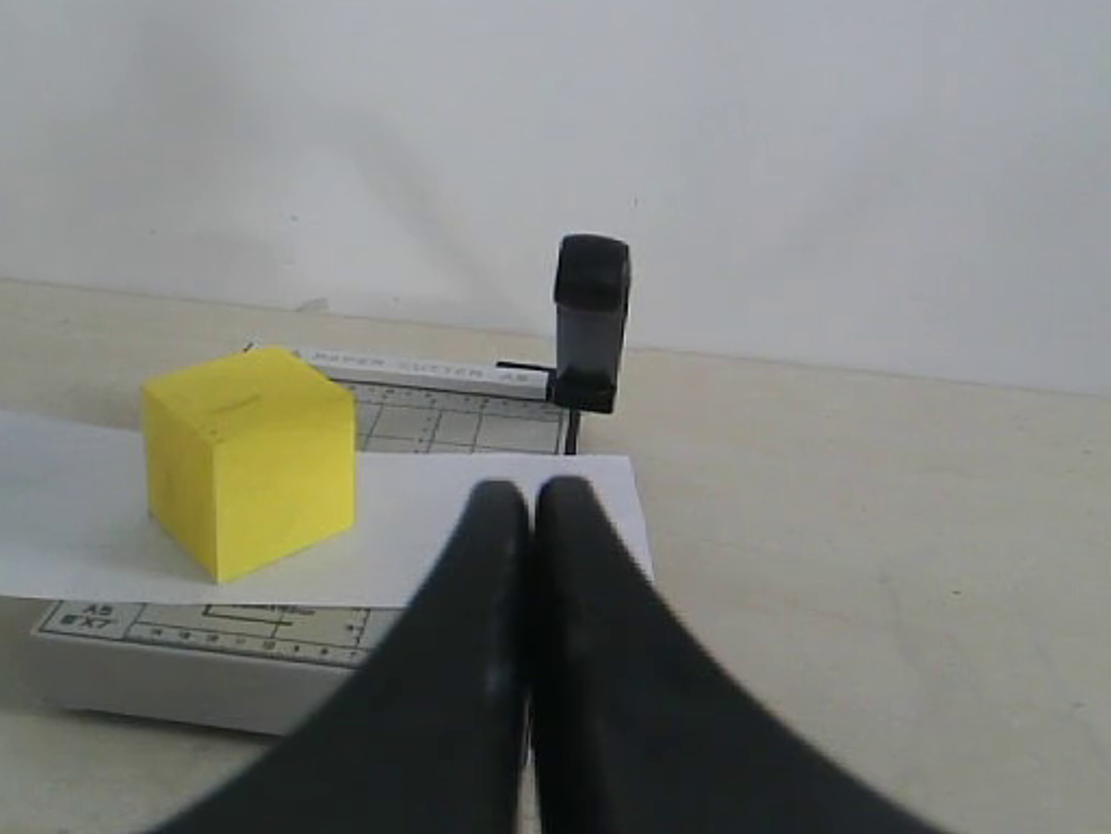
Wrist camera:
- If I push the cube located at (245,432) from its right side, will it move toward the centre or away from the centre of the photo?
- away from the centre
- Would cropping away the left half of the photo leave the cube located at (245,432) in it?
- no
